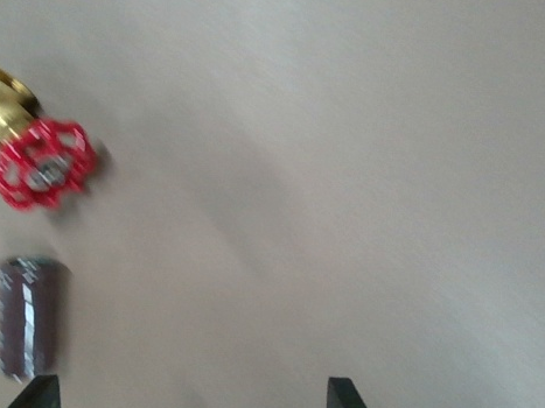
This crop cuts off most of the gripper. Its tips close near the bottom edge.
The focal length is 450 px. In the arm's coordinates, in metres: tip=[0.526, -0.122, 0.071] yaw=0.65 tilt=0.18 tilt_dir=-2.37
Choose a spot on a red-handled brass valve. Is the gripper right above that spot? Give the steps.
Red-handled brass valve: pixel (36, 160)
Going straight down, the gripper lands at: (228, 331)
Offset right in the picture ≈ -0.079 m
Offset up in the picture ≈ 0.091 m
Picture right, in the arm's axes = (cos(yaw), sin(yaw)) = (cos(0.65), sin(0.65)) = (0.796, 0.605)
Picture up, in the arm's axes = (-sin(yaw), cos(yaw)) = (-0.605, 0.796)
Move = offset right × picture right + offset up × picture up = -0.079 × (0.796, 0.605) + 0.091 × (-0.605, 0.796) = (-0.118, 0.025) m
New position = tip + move = (0.526, -0.122) + (-0.118, 0.025) = (0.408, -0.097) m
Distance to move = √((-0.118)² + 0.025²) = 0.121 m
Lined up (within 0.02 m)? 0.121 ≥ 0.02, so no
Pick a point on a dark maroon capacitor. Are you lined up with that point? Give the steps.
Dark maroon capacitor: pixel (29, 316)
Going straight down, the gripper lands at: (228, 331)
Offset right in the picture ≈ -0.104 m
Offset up in the picture ≈ 0.010 m
Picture right, in the arm's axes = (cos(yaw), sin(yaw)) = (cos(0.65), sin(0.65)) = (0.796, 0.605)
Picture up, in the arm's axes = (-sin(yaw), cos(yaw)) = (-0.605, 0.796)
Move = offset right × picture right + offset up × picture up = -0.104 × (0.796, 0.605) + 0.010 × (-0.605, 0.796) = (-0.089, -0.055) m
New position = tip + move = (0.526, -0.122) + (-0.089, -0.055) = (0.437, -0.177) m
Distance to move = √((-0.089)² + (-0.055)²) = 0.105 m
Lined up (within 0.02 m)? 0.105 ≥ 0.02, so no
